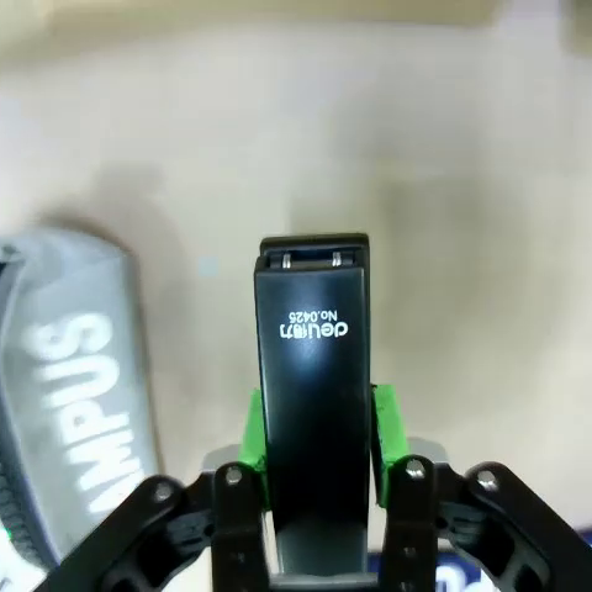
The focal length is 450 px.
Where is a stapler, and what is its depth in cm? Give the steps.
Pixel: (312, 358)
Edges: (261, 406), (371, 404)
Size in the image = sqrt((371 - 261)^2 + (406 - 404)^2) = 110 px
Actual size ≈ 2.7 cm
Depth = focal length * actual size / size in the image = 450 * 2.7 / 110 = 11.0 cm
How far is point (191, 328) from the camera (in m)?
0.214
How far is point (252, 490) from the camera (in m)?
0.099
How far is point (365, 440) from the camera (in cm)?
11.0
